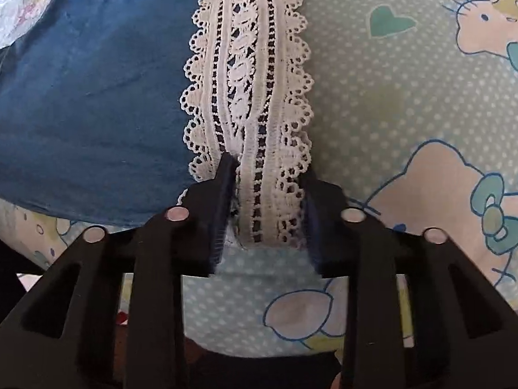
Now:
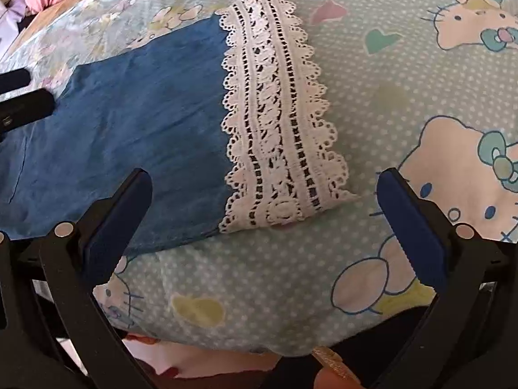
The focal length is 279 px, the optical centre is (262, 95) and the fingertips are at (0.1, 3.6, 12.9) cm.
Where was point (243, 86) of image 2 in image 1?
[212, 52]
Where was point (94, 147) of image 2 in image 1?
[53, 91]
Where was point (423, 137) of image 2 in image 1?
[411, 164]
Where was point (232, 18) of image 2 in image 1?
out of view
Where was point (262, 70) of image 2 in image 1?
[238, 36]
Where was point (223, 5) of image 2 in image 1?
out of view
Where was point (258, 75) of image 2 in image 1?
[232, 42]
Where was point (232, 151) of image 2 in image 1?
[191, 136]
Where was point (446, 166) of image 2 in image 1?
[429, 205]
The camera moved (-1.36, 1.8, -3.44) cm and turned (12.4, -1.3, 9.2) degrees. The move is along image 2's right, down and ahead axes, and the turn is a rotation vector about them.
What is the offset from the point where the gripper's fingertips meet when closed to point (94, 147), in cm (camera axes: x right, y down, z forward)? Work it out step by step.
Match in image 1: (53, 91)
Lens distortion: noticeable, but triangulation still works here
Corrected for the turn = (53, 91) rotated by (-12.4, 1.3, -9.2) degrees = (63, 185)
Disparity in y = 185 - 147 = 38 px
Pixels from centre = 185 - 95 = 90 px
Depth = (focal length · move down - pixels from centre · move ahead) / disparity = (279 · 1.8 - 90 · (-3.44)) / 38 = (502.2 - (-309.6)) / 38 = 811.8 / 38 = 21.4 cm
Right of the camera ≈ -15.1 cm
Down from the camera ≈ 4.6 cm
Offset = (right, down, depth) - fingertips = (-15.1, 4.6, 21.4) - (0.1, 3.6, 12.9) = (-15.2, 1.0, 8.5) cm
Between the fingers? no
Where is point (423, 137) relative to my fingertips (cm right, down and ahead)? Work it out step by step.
Match in image 1: (411, 164)
Lens distortion: noticeable, but triangulation still works here
Corrected for the turn = (411, 164) rotated by (-12.4, 1.3, -9.2) degrees = (446, 205)
Disparity in y = 205 - 137 = 68 px
Pixels from centre = 205 - 95 = 110 px
Depth = (focal length · move down - pixels from centre · move ahead) / disparity = (279 · 1.8 - 110 · (-3.44)) / 68 = (502.2 - (-378.4)) / 68 = 880.6 / 68 = 13.0 cm
Right of the camera ≈ 8.7 cm
Down from the camera ≈ 2.2 cm
Offset = (right, down, depth) - fingertips = (8.7, 2.2, 13.0) - (0.1, 3.6, 12.9) = (8.6, -1.4, 0.1) cm
Between the fingers? no
